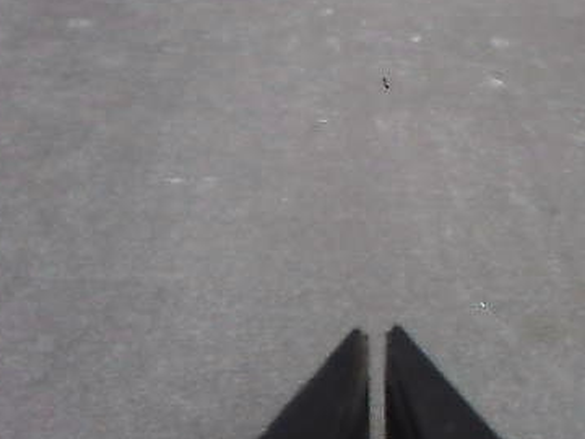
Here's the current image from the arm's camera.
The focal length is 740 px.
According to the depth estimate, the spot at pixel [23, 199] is 35.7 cm from the camera.
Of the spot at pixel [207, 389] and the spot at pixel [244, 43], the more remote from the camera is the spot at pixel [244, 43].
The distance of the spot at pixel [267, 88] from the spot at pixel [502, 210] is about 17.2 cm.
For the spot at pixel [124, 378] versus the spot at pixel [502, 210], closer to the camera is the spot at pixel [124, 378].
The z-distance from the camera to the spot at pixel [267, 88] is 45.6 cm.
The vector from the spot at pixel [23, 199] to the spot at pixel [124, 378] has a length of 12.4 cm.
